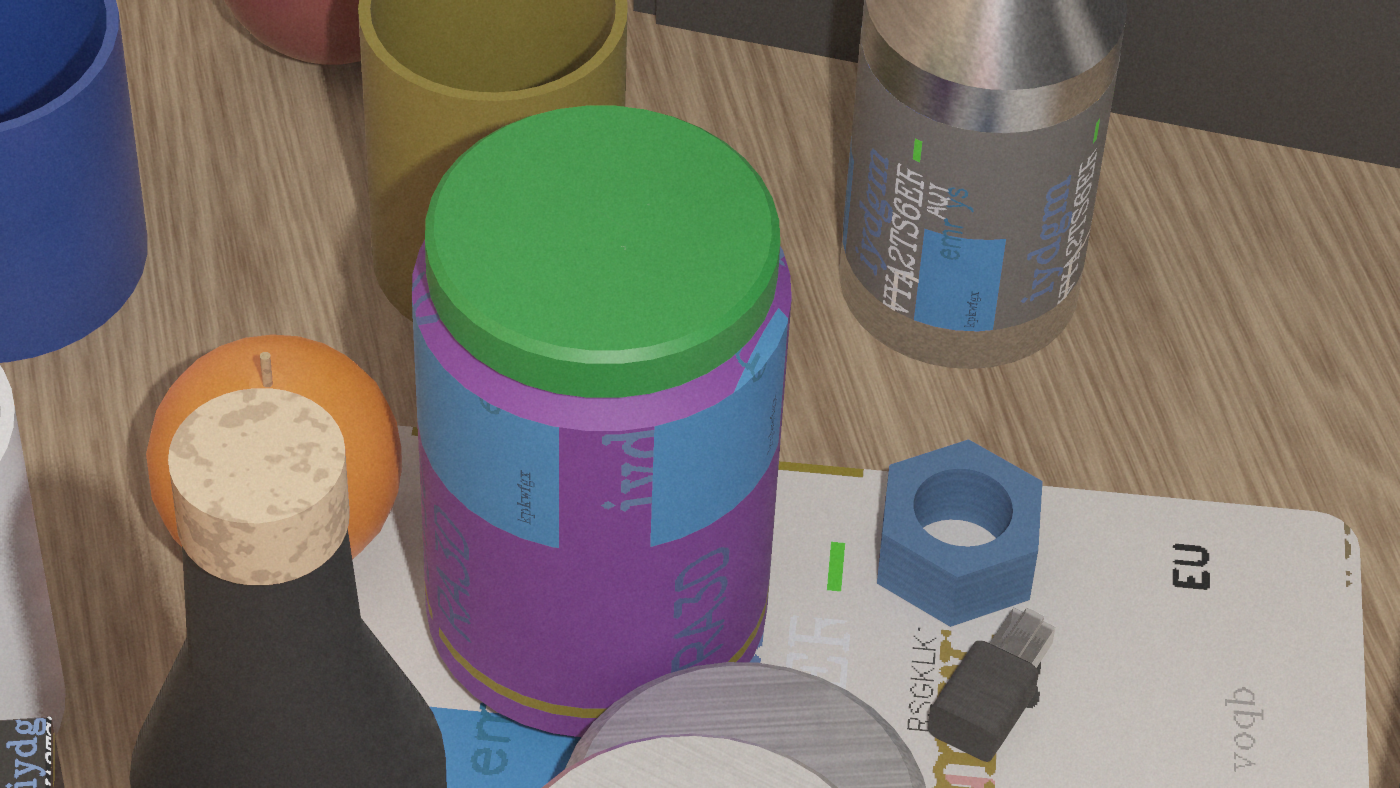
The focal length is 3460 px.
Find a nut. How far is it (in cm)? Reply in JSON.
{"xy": [967, 497], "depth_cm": 87.5}
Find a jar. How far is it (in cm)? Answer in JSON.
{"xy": [597, 408], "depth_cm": 74.1}
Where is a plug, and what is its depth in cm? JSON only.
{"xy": [992, 686], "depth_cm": 83.3}
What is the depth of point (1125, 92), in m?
0.974
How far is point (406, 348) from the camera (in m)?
0.915
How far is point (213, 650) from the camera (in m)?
0.612
